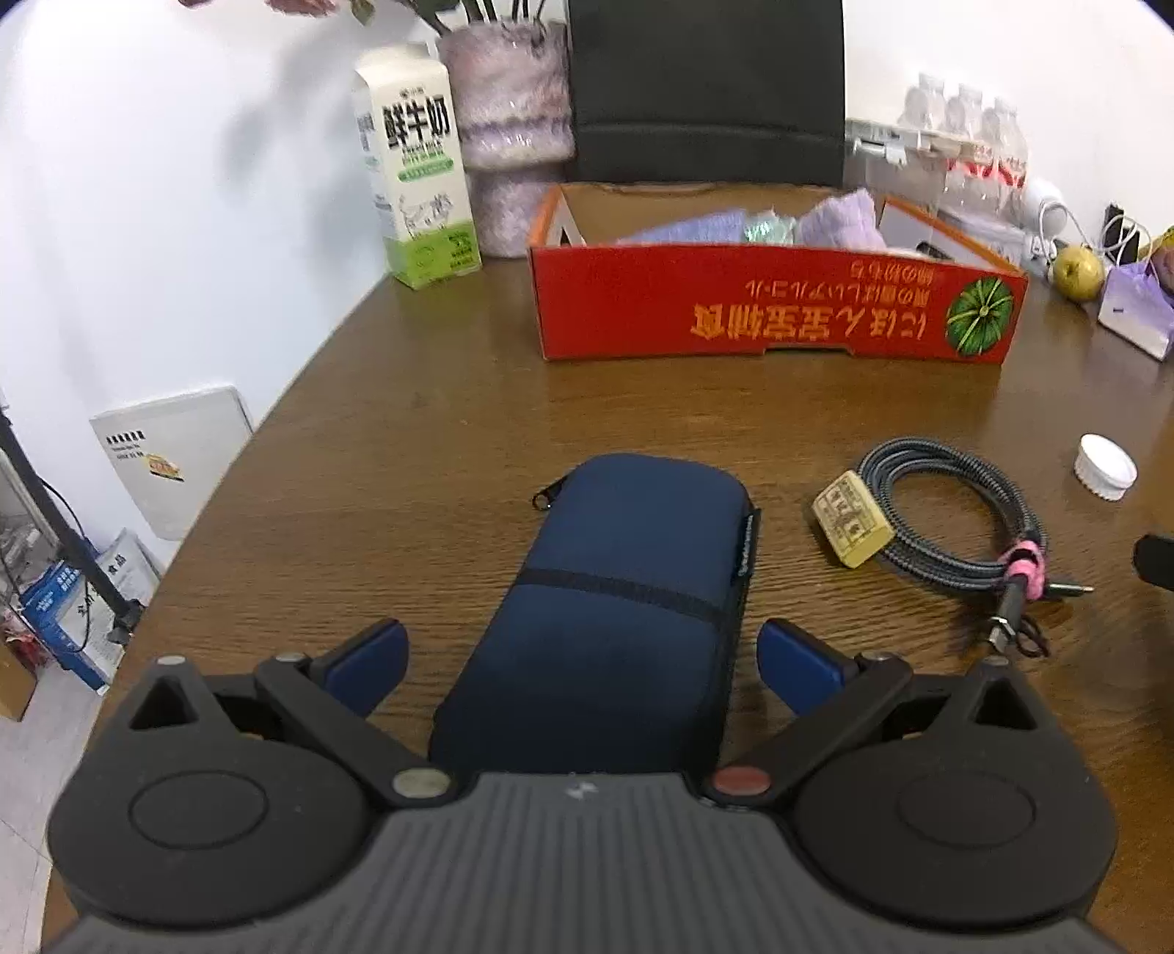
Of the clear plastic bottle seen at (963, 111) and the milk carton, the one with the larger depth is the clear plastic bottle.
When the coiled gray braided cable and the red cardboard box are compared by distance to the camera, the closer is the coiled gray braided cable.
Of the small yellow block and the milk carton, the small yellow block is less tall.
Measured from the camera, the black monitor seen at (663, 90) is 396 millimetres away.
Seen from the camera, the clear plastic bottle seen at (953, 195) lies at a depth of 471 millimetres.
